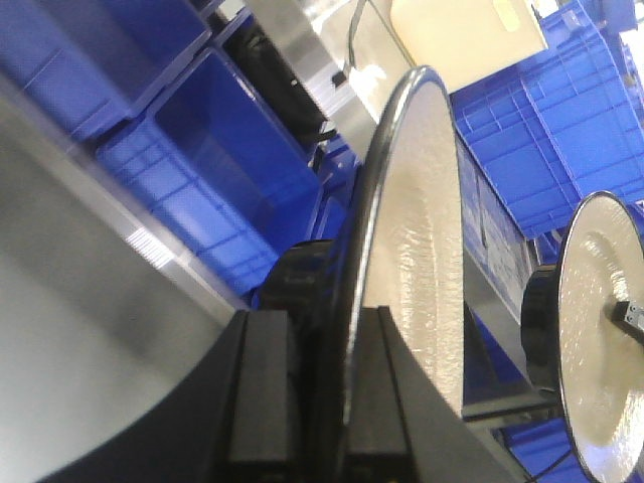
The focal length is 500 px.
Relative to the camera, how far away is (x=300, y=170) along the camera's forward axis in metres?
1.14

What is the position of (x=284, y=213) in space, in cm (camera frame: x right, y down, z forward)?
(-6.0, -1.6, 114.9)

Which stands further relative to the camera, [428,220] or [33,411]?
[33,411]

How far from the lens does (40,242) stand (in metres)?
1.19

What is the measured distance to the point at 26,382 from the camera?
1.05 metres

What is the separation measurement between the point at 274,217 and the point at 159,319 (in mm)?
484

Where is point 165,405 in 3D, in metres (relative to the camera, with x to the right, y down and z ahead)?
(-0.022, 0.029, 0.077)

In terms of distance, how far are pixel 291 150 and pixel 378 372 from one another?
3.411 ft

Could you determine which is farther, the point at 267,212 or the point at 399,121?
the point at 267,212

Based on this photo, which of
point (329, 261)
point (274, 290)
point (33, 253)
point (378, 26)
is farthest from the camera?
point (33, 253)

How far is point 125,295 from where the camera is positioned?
131.7cm

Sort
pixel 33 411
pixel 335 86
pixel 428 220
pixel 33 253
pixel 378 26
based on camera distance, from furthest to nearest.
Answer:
pixel 33 253
pixel 33 411
pixel 378 26
pixel 335 86
pixel 428 220

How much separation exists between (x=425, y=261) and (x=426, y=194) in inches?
1.32

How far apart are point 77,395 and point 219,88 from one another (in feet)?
2.50

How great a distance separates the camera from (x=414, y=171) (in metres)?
0.20

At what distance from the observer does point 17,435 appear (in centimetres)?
99.9

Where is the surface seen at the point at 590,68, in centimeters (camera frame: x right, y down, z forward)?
(54.1, -29.3, 96.0)

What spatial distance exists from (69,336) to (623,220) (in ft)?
3.74

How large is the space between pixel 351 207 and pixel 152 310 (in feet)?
4.46

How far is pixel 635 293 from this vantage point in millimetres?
454

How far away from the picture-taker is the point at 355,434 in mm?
75

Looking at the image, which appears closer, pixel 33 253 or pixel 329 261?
pixel 329 261

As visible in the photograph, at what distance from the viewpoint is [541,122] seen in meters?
1.00
